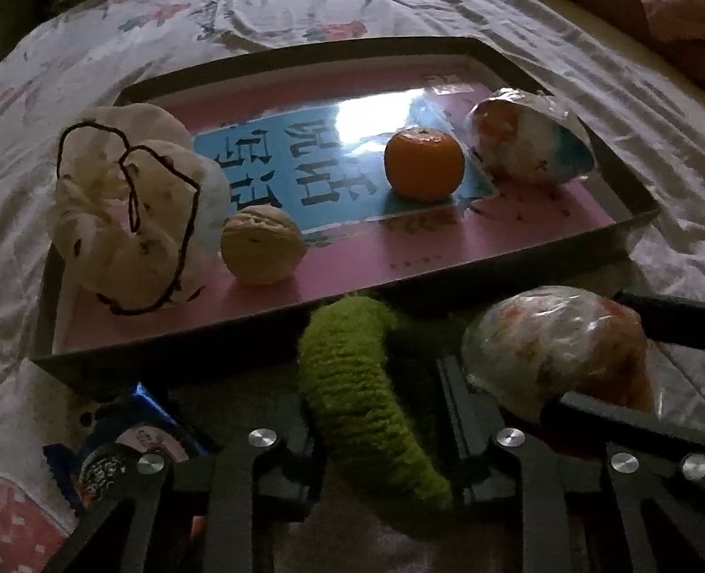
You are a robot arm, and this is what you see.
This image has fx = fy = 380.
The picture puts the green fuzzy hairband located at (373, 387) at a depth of 87 millimetres.
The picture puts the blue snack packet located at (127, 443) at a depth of 99 millimetres.
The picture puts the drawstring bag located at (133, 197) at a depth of 146 millimetres.
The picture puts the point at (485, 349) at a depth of 116 millimetres.
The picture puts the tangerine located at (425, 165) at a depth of 167 millimetres.
